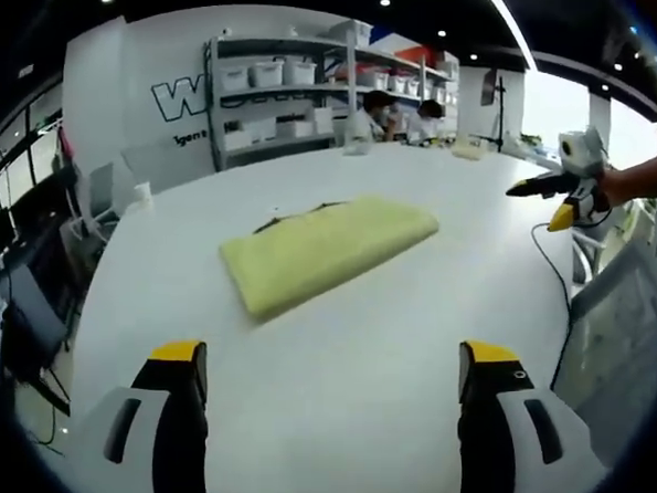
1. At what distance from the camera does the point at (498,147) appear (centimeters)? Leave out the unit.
162.0
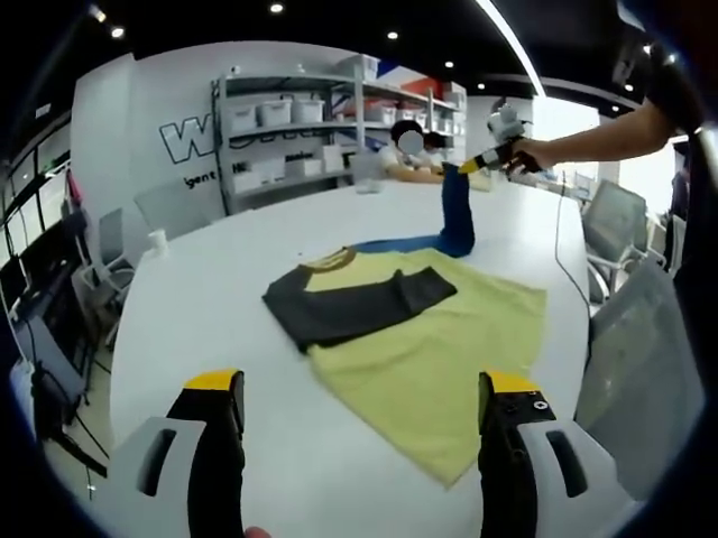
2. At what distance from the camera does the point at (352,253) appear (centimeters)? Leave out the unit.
51.5
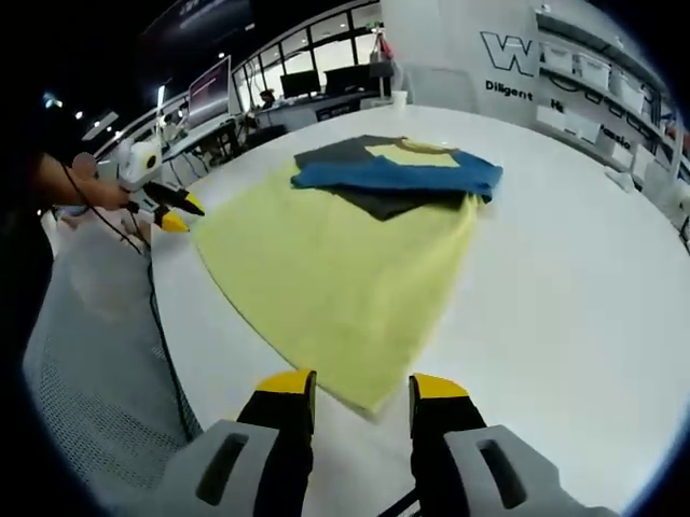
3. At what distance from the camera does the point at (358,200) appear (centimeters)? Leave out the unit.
26.2
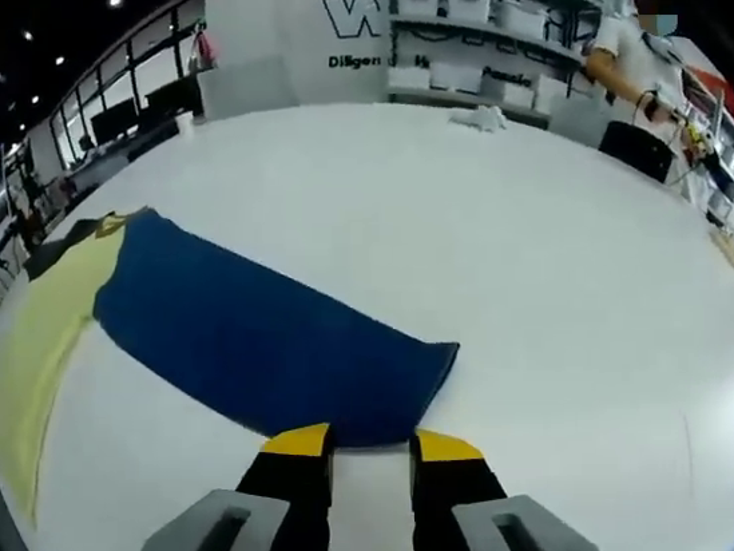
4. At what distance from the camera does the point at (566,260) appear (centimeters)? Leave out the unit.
22.0
